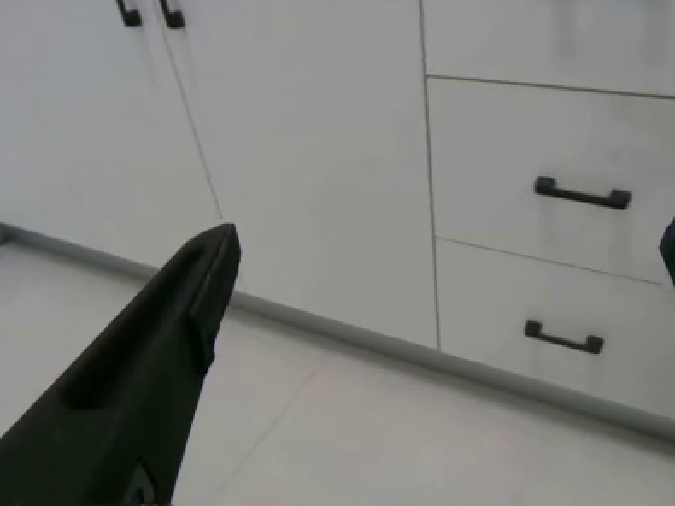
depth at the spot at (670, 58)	49.2 cm
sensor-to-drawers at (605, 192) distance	59.1 cm
